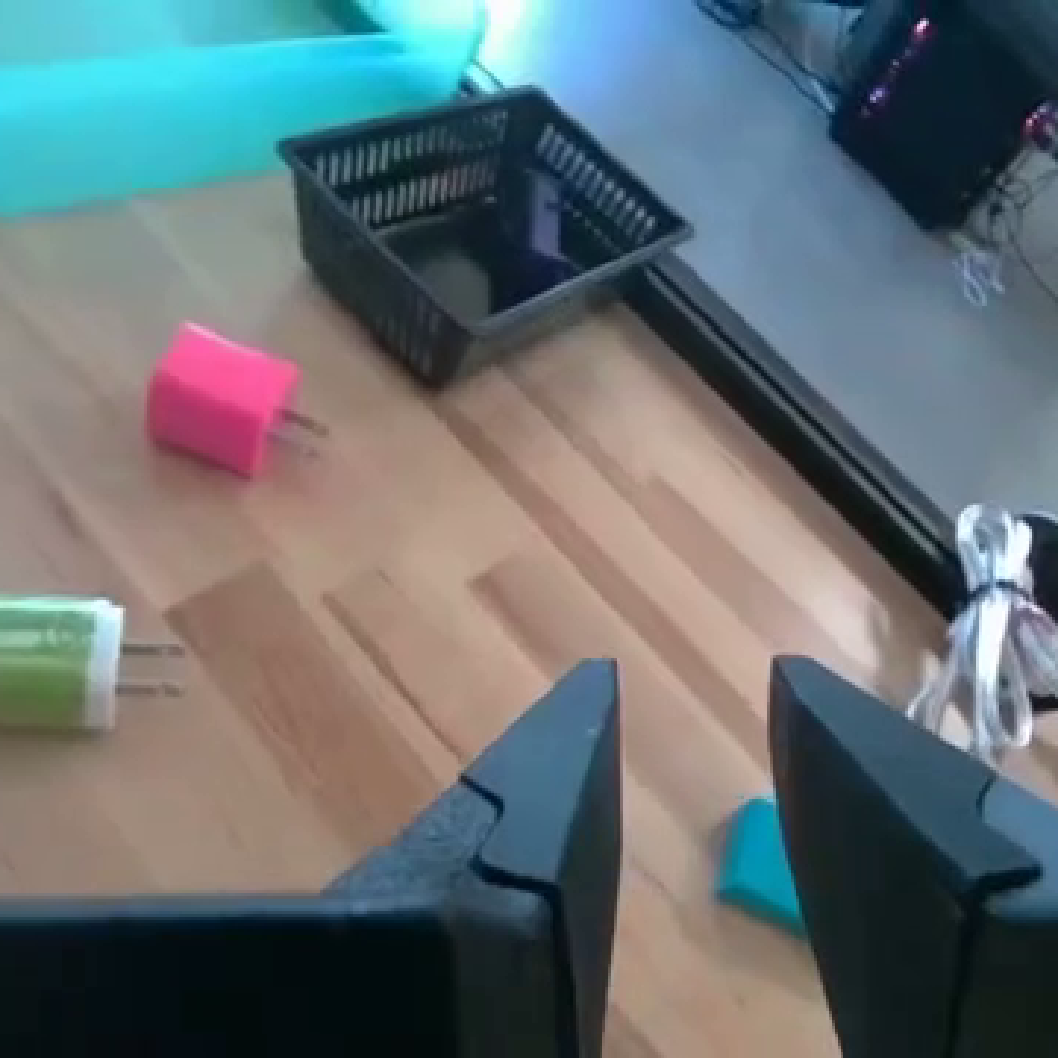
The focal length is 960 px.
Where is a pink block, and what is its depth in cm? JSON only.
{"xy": [221, 395], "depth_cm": 30.6}
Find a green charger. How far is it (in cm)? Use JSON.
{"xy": [36, 674], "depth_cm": 24.0}
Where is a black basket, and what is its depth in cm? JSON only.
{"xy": [480, 224], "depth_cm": 46.1}
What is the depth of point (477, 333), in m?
0.350
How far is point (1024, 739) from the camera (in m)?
0.360
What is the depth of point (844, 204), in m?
2.537
